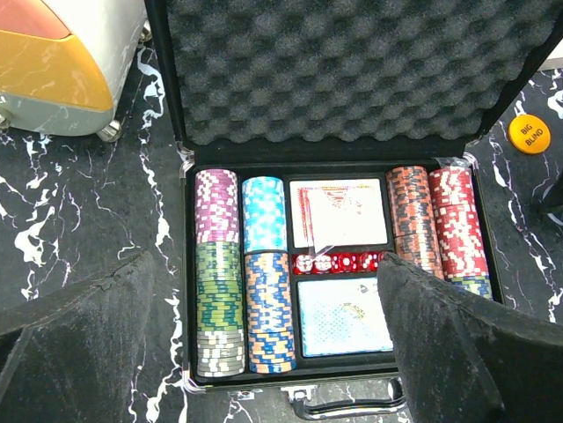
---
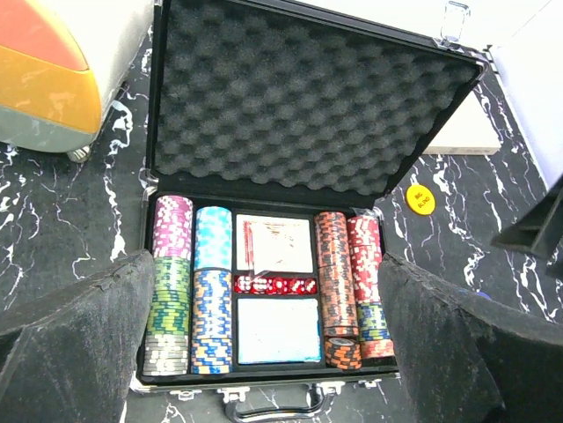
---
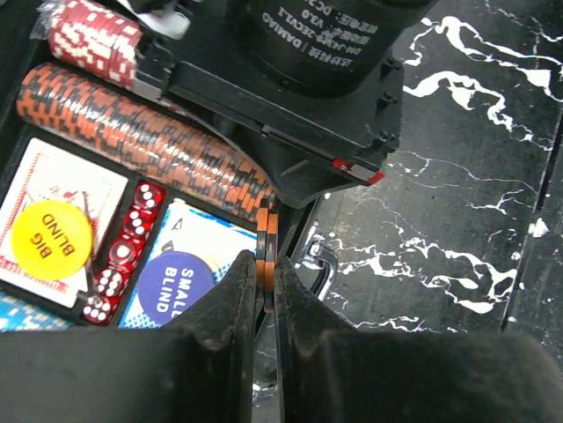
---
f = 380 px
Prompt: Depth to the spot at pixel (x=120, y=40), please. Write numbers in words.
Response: twenty-two centimetres

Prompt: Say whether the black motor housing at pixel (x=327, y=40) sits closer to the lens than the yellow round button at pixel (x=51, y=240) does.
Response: yes

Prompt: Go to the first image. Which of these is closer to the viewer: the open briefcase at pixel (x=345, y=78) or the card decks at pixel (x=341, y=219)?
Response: the open briefcase

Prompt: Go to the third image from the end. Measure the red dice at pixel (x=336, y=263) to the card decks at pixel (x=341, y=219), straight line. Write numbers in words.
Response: four centimetres

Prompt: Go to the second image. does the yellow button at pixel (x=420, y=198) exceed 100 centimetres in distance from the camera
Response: no

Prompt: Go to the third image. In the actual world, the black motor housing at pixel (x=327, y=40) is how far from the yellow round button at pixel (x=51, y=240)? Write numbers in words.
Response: twenty centimetres

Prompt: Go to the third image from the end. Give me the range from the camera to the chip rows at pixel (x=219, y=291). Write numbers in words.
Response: thirty-two centimetres

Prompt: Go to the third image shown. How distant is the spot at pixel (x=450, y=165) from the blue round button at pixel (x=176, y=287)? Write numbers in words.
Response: twenty-one centimetres

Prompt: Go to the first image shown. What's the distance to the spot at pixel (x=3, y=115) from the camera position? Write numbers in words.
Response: thirty-two centimetres

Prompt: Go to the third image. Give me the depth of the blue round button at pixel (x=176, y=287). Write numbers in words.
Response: twenty-three centimetres

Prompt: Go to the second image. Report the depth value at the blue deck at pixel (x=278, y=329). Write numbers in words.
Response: forty centimetres

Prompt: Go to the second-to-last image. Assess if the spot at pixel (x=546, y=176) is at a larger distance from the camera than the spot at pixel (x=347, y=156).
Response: yes

